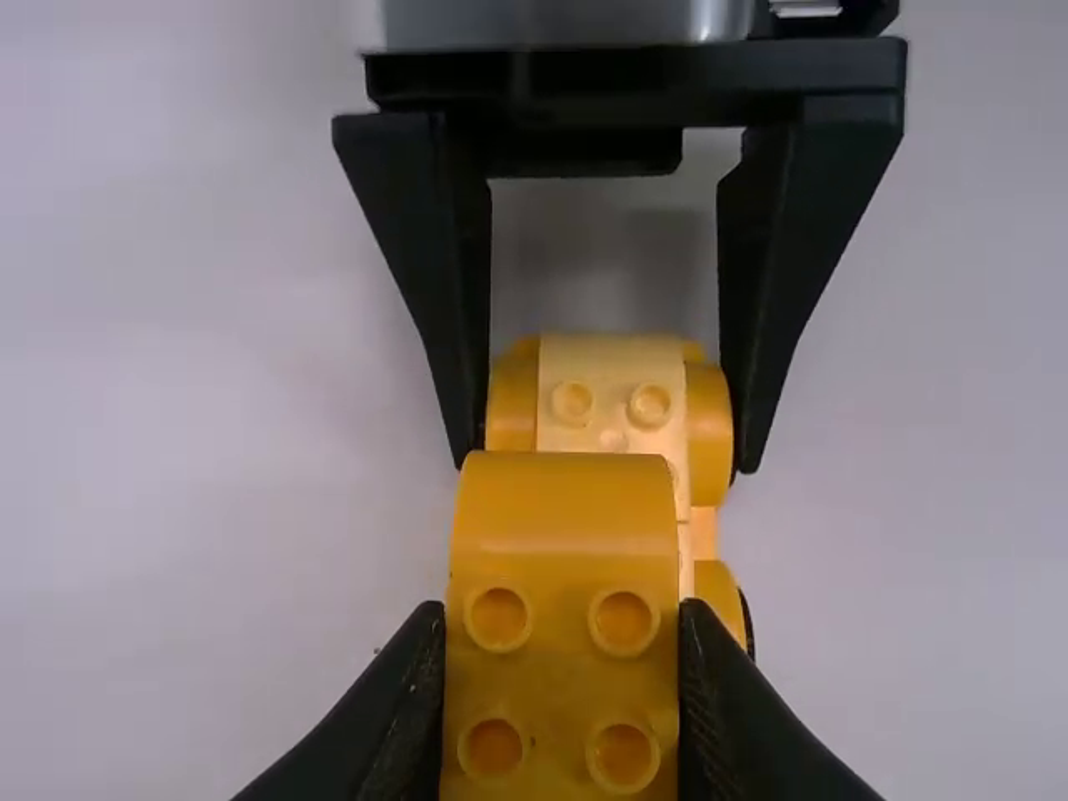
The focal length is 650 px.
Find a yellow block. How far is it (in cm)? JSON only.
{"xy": [561, 601], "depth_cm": 8.6}
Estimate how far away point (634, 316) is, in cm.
18.4
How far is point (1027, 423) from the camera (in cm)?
17.5
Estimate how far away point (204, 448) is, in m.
0.174
